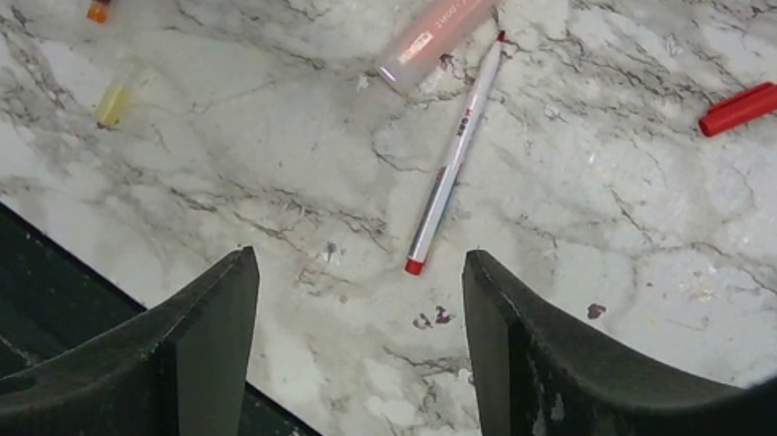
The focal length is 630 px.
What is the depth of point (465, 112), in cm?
32.4
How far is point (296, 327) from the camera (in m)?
0.346
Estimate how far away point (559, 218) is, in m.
0.325
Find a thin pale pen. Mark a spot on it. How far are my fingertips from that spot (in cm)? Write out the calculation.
Where the fingertips would meet: pixel (357, 266), depth ≈ 14.9 cm
Thin pale pen: pixel (456, 156), depth ≈ 32.5 cm
Ahead = object depth - fingertip depth = 32.5 - 14.9 = 17.6 cm
Right of the fingertips ≈ 4.4 cm
Down from the fingertips ≈ -3.4 cm
Total distance = sqrt(ahead^2 + right^2 + down^2) = sqrt(17.6^2 + 4.4^2 + (-3.4)^2) = 18.5 cm
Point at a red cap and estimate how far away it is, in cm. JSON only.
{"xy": [744, 109], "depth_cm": 30.2}
